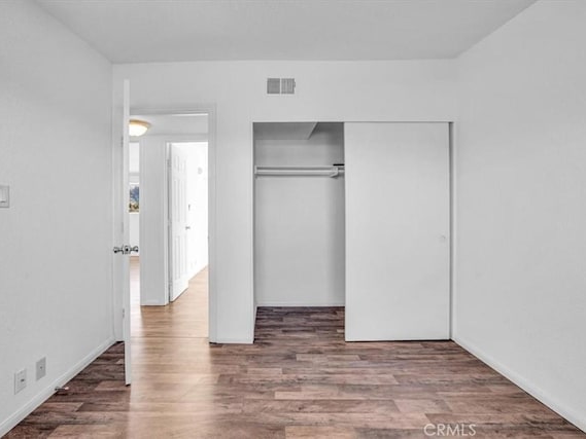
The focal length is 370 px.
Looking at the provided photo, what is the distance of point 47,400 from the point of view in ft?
7.65

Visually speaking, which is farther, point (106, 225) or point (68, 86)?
point (106, 225)

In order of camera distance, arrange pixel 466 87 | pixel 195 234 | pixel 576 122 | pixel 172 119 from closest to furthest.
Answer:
pixel 576 122
pixel 466 87
pixel 172 119
pixel 195 234

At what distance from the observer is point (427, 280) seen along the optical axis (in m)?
3.36

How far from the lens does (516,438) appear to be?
1927 mm

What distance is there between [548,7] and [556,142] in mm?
832

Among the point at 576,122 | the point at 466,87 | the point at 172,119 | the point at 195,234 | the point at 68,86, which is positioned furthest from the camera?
the point at 195,234

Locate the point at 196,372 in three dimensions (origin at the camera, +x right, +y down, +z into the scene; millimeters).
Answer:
(-707, 1121, 2703)

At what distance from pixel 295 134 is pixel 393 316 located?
2.24m

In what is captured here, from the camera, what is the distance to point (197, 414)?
215cm

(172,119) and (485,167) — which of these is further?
(172,119)

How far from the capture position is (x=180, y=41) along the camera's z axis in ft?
9.47

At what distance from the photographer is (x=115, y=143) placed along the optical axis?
332cm

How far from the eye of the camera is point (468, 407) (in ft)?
7.29

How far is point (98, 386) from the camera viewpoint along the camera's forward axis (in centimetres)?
252

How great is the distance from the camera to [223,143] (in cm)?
330

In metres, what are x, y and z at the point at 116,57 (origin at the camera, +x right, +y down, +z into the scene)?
(-1.52, -1.40, 3.19)

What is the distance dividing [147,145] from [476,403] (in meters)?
4.30

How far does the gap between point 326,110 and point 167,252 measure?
107 inches

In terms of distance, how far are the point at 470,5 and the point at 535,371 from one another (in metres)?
2.40

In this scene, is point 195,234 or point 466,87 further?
point 195,234

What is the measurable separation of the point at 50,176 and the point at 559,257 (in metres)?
3.22

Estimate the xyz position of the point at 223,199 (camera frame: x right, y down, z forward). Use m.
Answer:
(-0.62, -0.18, 3.30)
